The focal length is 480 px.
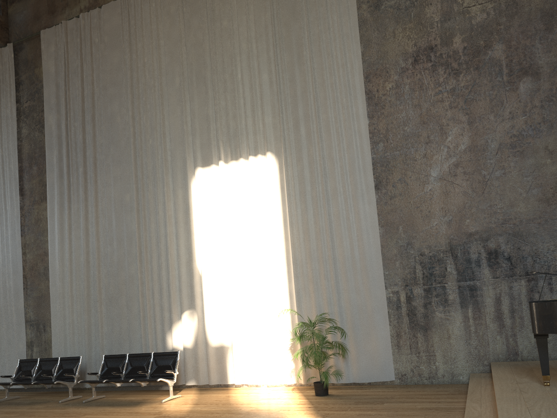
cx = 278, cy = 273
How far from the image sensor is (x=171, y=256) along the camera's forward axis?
9875 mm

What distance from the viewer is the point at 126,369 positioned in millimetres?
9185

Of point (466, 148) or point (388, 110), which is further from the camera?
point (388, 110)

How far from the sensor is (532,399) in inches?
188

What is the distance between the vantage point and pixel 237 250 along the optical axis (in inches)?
366

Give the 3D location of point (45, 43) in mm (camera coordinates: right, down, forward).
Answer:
(-5650, -5581, 11587)

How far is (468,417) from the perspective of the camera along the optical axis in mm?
4930

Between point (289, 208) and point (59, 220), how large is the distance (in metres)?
5.78

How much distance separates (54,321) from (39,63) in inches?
253

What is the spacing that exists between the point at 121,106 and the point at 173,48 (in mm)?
1713

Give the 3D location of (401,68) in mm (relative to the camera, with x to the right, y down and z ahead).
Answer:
(2159, -3596, 8375)

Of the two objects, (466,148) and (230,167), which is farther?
(230,167)

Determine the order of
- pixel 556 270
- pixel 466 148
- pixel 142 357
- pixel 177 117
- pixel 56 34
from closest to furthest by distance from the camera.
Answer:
pixel 556 270, pixel 466 148, pixel 142 357, pixel 177 117, pixel 56 34

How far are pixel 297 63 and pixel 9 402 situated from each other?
8863 mm

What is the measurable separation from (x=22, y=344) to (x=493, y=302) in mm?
10418

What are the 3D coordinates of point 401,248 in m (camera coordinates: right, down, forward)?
(2.12, -0.43, 8.24)

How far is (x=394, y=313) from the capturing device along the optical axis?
8243mm

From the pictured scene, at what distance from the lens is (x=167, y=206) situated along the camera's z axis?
995cm

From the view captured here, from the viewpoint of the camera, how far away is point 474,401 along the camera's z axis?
5.62m

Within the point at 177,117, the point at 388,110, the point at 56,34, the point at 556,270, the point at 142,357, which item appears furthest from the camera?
the point at 56,34

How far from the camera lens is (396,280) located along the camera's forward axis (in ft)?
27.1

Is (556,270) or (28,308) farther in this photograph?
(28,308)

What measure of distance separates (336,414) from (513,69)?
6095mm
